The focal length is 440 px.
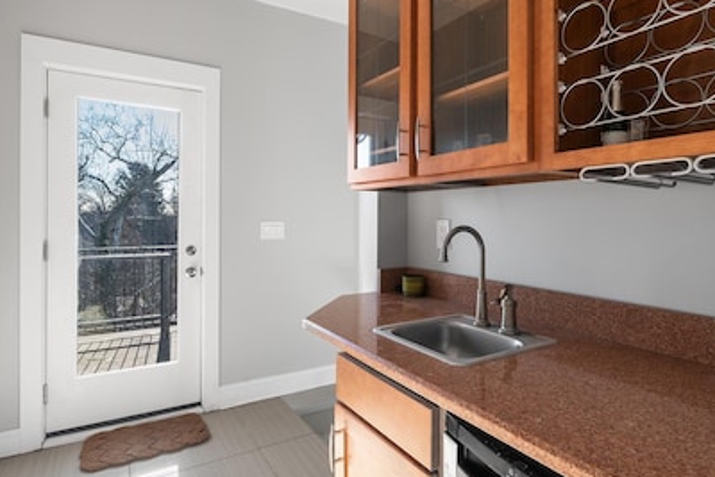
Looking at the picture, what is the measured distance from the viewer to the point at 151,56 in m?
2.53

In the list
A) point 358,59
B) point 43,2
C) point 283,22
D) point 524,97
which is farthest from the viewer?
point 283,22

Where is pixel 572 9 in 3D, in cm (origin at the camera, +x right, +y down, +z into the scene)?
(54, -57, 105)

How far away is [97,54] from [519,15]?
2.31m

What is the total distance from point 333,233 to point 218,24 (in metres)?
1.58

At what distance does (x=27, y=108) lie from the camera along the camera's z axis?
2.28 meters

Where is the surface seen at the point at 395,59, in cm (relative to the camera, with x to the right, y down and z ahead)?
(14, -66, 158)

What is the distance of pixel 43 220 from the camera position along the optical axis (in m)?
2.36

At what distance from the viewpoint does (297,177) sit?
305 centimetres

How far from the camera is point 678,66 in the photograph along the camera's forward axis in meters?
1.05

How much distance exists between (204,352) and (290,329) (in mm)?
568

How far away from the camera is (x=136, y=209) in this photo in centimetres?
259

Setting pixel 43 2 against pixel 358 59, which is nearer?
pixel 358 59

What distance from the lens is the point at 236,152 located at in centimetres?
282

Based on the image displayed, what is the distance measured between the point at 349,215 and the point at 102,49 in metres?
1.83

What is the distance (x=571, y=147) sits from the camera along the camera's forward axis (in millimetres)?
1063

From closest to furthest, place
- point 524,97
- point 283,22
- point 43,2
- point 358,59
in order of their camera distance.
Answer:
point 524,97 < point 358,59 < point 43,2 < point 283,22

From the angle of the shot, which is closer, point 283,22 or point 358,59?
point 358,59

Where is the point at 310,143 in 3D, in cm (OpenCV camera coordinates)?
(-33, -68, 308)

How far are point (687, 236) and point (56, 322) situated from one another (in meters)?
2.83

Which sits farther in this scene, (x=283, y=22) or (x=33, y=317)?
(x=283, y=22)

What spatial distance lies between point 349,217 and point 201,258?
1.09 meters

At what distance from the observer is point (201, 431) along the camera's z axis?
8.27 feet
